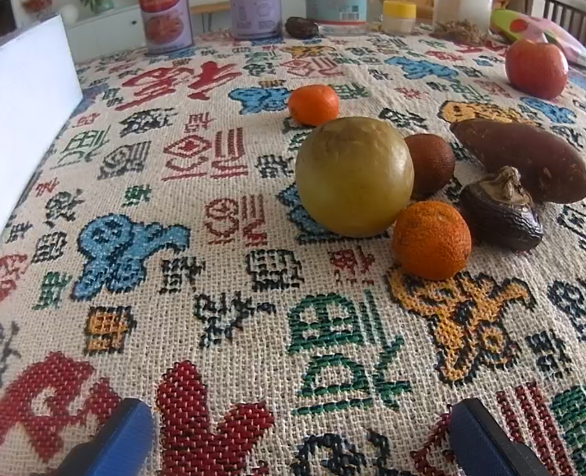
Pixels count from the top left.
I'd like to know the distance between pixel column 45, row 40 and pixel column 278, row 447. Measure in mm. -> about 353 mm
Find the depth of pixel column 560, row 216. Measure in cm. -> about 17.9 cm
